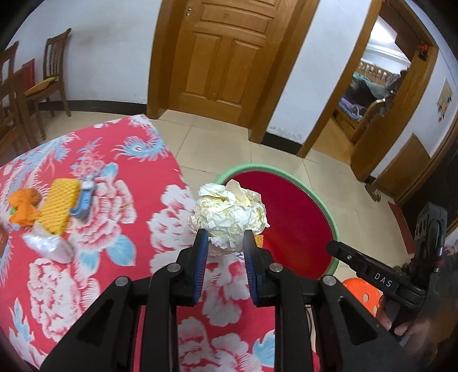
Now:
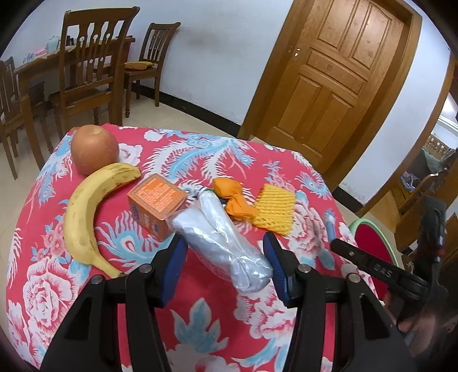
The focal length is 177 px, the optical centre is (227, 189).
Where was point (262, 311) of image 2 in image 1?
[46, 313]
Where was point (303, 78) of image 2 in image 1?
[199, 35]
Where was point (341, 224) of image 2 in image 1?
[169, 188]
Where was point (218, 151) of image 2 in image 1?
[43, 158]
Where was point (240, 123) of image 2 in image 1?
[146, 102]
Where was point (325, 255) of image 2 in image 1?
[118, 245]
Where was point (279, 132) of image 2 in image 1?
[189, 96]
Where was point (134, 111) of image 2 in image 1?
[52, 129]
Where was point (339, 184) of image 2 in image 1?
[267, 130]
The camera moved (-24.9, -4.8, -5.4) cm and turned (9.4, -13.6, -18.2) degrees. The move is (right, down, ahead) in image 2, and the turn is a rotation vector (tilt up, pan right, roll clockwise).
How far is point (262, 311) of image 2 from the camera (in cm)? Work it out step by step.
Match in image 1: (46, 313)
Lens distortion: too large to triangulate
Depth ~ 15.4 cm
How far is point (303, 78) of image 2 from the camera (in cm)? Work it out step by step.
Match in image 1: (199, 35)
Lens distortion: too large to triangulate
Depth ~ 115.6 cm
